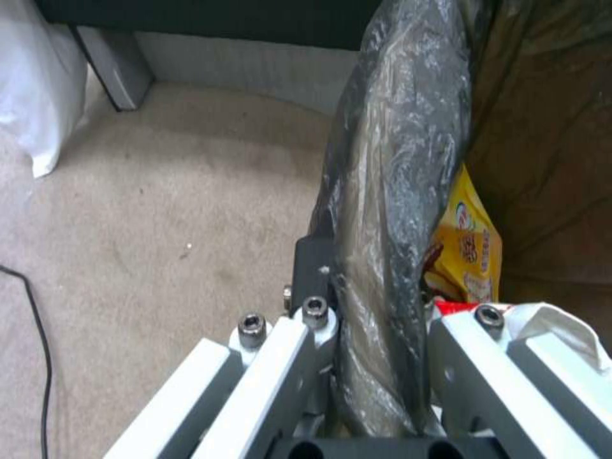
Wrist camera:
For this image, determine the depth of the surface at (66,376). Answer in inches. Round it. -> The camera is 20in from the surface at (66,376).
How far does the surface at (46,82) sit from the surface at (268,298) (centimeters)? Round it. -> ~56cm
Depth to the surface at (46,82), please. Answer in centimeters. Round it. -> 62cm.
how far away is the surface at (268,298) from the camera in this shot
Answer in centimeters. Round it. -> About 52cm.
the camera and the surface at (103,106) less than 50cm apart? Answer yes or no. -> No.
